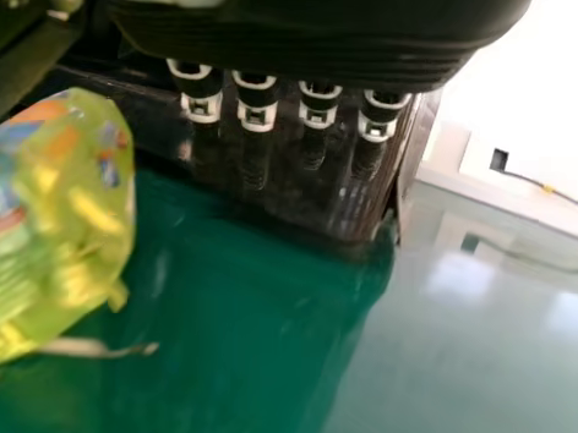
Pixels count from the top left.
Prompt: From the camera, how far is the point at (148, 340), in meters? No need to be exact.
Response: 0.13

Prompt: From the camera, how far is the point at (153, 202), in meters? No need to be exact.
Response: 0.23

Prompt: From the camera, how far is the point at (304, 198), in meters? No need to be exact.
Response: 0.24

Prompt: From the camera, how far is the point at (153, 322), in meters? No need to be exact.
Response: 0.14

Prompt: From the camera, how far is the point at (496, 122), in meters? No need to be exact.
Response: 0.58

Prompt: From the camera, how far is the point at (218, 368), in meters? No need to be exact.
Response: 0.13

